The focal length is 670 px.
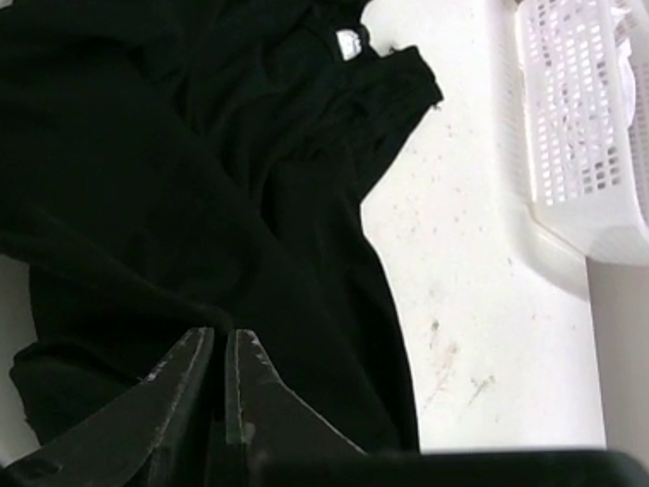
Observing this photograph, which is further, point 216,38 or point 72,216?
point 216,38

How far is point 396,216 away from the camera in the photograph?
0.513 m

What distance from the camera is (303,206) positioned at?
410mm

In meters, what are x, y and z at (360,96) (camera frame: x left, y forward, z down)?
(-0.025, 0.491, -0.105)

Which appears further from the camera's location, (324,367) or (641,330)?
(641,330)

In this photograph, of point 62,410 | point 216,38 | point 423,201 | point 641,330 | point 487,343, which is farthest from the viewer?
point 641,330

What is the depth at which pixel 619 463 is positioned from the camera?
0.126 ft

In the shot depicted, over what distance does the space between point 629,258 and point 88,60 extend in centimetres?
65.7

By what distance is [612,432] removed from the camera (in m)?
0.831

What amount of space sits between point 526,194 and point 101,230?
0.544 m

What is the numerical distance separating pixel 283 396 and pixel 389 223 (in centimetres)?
41.0

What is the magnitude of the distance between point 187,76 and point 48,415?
7.53 inches

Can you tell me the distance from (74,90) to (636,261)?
67.2cm

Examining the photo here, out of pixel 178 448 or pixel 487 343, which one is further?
pixel 487 343

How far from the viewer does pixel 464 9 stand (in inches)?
27.54

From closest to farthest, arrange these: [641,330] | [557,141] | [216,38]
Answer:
1. [216,38]
2. [557,141]
3. [641,330]

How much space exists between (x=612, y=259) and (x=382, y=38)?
42.3cm

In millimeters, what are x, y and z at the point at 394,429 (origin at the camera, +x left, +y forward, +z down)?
(-43, 424, 117)

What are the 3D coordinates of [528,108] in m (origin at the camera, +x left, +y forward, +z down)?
(-0.221, 0.771, -0.147)

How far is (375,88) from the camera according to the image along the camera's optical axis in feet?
1.677

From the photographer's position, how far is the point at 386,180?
511 millimetres

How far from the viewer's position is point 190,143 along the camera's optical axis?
0.325 metres

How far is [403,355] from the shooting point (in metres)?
0.438
